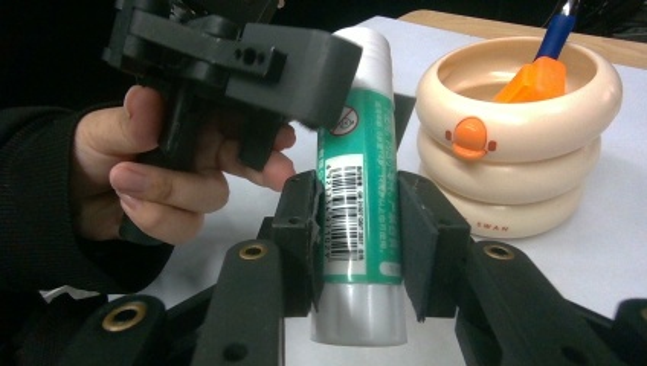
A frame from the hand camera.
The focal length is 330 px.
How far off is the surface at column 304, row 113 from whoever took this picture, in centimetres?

9.1cm.

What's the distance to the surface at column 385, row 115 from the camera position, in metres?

0.092m.

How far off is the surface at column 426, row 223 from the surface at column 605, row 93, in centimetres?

15.5cm.

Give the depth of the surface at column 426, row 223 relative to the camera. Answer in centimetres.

6.8cm.

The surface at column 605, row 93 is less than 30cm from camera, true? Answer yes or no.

Yes.

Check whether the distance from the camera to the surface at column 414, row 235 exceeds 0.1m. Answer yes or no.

No.

